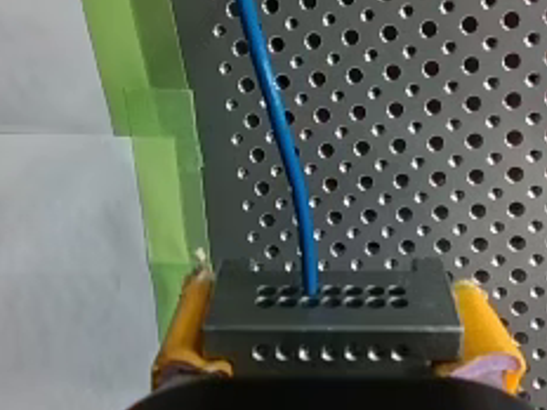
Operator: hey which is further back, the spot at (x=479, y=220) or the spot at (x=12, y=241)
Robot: the spot at (x=12, y=241)
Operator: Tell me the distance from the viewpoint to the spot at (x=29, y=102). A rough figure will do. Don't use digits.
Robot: four hundred twenty-seven millimetres
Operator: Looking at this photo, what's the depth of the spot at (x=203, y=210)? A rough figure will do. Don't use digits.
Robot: four hundred twenty-four millimetres
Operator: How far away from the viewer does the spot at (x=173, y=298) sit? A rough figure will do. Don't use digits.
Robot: four hundred fifty-two millimetres
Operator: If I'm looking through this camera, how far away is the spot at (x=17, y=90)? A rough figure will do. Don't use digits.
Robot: four hundred twenty-seven millimetres
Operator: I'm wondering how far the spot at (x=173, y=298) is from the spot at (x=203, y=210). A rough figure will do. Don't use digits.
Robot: sixty-six millimetres
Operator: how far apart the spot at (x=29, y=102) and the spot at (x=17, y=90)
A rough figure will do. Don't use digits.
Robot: nine millimetres
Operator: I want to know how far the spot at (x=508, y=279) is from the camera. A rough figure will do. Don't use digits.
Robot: three hundred ninety-four millimetres
